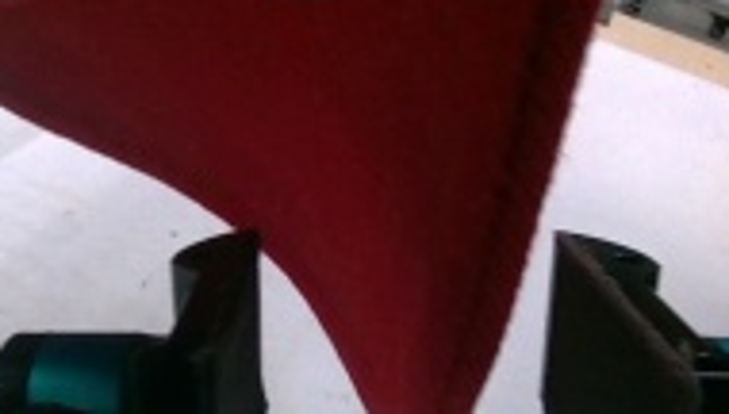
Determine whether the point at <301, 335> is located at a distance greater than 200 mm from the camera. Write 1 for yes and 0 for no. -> 1
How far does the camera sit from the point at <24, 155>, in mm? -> 290 mm
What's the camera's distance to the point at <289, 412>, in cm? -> 22.7 cm
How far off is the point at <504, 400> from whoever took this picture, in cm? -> 25.2 cm
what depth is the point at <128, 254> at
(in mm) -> 260 mm
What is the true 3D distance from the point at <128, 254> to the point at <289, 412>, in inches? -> 3.0 in
